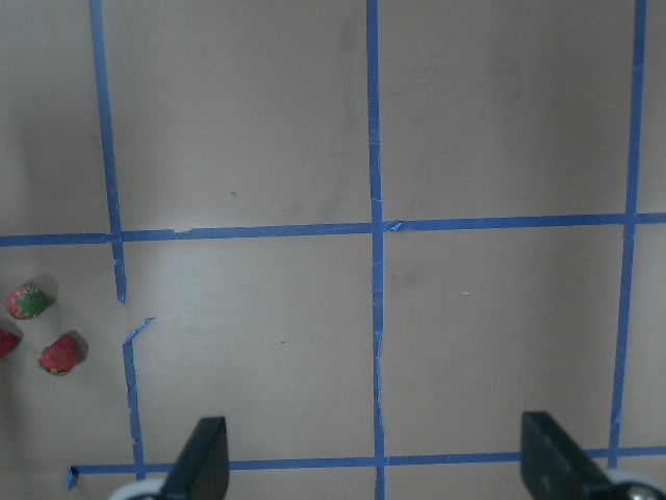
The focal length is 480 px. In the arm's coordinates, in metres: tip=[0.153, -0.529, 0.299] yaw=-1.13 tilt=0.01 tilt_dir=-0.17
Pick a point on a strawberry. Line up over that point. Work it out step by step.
Strawberry: at (26, 302)
Going straight down, the gripper lands at: (348, 283)
Offset right in the image ~ -0.292 m
Offset up in the image ~ -0.007 m
Image right, in the arm's axes = (cos(yaw), sin(yaw)) = (cos(-1.13), sin(-1.13)) = (0.427, -0.904)
Image up, in the arm's axes = (-sin(yaw), cos(yaw)) = (0.904, 0.427)
Move = offset right * image right + offset up * image up = -0.292 * (0.427, -0.904) + (-0.007) * (0.904, 0.427) = (-0.131, 0.261) m
Target = tip + move = (0.153, -0.529) + (-0.131, 0.261) = (0.022, -0.268) m
Distance to move = sqrt((-0.131)**2 + 0.261**2) = 0.292 m
Lined up before moving (within 0.02 m)? 0.292 >= 0.02, so no
